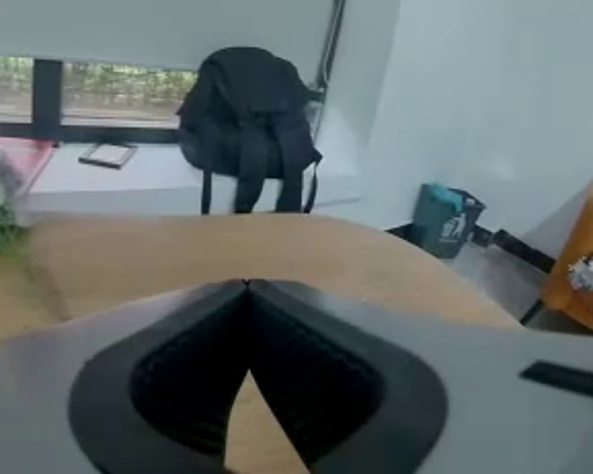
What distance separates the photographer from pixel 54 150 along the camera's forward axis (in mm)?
604

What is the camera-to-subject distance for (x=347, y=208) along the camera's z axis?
3.586 feet

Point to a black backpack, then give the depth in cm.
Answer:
(249, 126), 72.3 cm

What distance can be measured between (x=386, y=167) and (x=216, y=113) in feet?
2.206

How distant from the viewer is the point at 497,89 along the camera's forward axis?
1.399 metres

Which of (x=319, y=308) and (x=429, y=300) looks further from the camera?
(x=429, y=300)

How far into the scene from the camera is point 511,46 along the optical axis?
126.8 centimetres

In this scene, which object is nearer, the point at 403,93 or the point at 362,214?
the point at 403,93

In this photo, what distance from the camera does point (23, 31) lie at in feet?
1.356

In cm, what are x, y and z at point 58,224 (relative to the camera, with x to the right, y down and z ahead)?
(-29.9, 0.3, 33.4)

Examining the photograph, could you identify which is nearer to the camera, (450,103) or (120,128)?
(120,128)

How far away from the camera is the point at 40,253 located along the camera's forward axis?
28.6 centimetres

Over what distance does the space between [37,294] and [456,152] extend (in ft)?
5.426

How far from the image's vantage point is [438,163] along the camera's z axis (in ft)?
4.484

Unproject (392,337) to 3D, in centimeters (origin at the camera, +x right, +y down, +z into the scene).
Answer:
(2.5, 2.6, 8.3)

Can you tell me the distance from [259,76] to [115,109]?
45.6cm

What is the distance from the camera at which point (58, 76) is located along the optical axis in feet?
1.749

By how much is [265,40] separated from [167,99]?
0.369m
